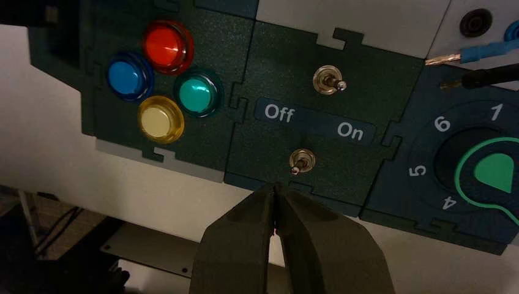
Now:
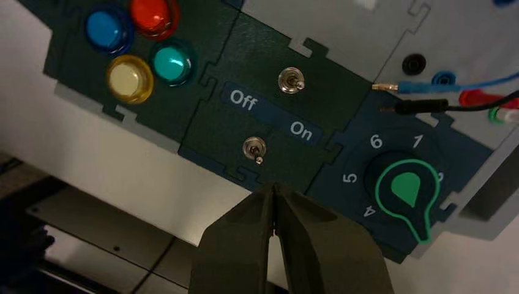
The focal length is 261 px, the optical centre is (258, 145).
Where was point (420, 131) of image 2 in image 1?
[498, 99]
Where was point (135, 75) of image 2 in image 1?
[165, 115]
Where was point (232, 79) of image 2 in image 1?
[263, 95]
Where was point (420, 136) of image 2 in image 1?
[499, 106]
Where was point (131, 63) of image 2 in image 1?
[157, 104]
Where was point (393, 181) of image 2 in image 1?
[476, 167]
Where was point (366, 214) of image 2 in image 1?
[445, 206]
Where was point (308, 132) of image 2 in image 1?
[359, 131]
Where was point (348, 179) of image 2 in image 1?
[416, 173]
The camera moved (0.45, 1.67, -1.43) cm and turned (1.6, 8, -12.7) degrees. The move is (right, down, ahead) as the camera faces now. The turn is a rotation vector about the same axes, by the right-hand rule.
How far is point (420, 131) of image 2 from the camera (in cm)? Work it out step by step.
Same point in image 1: (498, 99)
Lens distortion: small
With the camera's turn undone = (498, 99) rotated by (-1.6, -8, 12.7) degrees = (441, 155)
Parallax in y = 155 - 131 = 24 px
Pixels from centre = 155 - 145 = 10 px
Depth = (focal length × move down - pixels from centre × move ahead) / parallax = (261 × 1.67 - 10 × (-1.43)) / 24 = (435.87 - (-14.3)) / 24 = 450.17 / 24 = 18.8 cm
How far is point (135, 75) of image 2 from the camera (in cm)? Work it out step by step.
Same point in image 1: (165, 115)
Lens distortion: small
With the camera's turn undone = (165, 115) rotated by (-1.6, -8, 12.7) degrees = (131, 96)
Parallax in y = 96 - 75 = 21 px
Pixels from centre = 96 - 145 = -49 px
Depth = (focal length × move down - pixels from centre × move ahead) / parallax = (261 × 1.67 - (-49) × (-1.43)) / 21 = (435.87 - 70.07) / 21 = 365.8 / 21 = 17.4 cm
